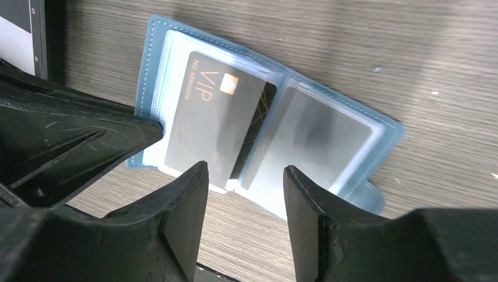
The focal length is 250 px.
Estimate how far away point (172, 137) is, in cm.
17.4
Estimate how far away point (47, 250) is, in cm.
3.6
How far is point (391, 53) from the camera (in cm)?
13.0
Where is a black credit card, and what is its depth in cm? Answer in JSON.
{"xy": [220, 95], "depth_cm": 15.7}
